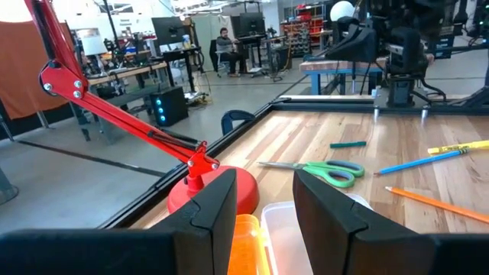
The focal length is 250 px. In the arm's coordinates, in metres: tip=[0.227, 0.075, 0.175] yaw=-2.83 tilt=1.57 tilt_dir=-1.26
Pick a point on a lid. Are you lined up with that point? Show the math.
Lid: at (246, 244)
Spot straight below the gripper: below the picture
Offset right in the picture ≈ -0.033 m
Offset up in the picture ≈ 0.151 m
Picture right, in the arm's axes = (cos(yaw), sin(yaw)) = (cos(-2.83), sin(-2.83)) = (-0.952, -0.307)
Picture up, in the arm's axes = (-sin(yaw), cos(yaw)) = (0.307, -0.952)
Move = offset right · picture right + offset up · picture up = -0.033 · (-0.952, -0.307) + 0.151 · (0.307, -0.952) = (0.078, -0.134) m
Target = tip + move = (0.227, 0.075) + (0.078, -0.134) = (0.305, -0.059) m
Length of the move = √(0.078² + (-0.134)²) = 0.155 m
Lined up (within 0.02 m)? 0.155 ≥ 0.02, so no
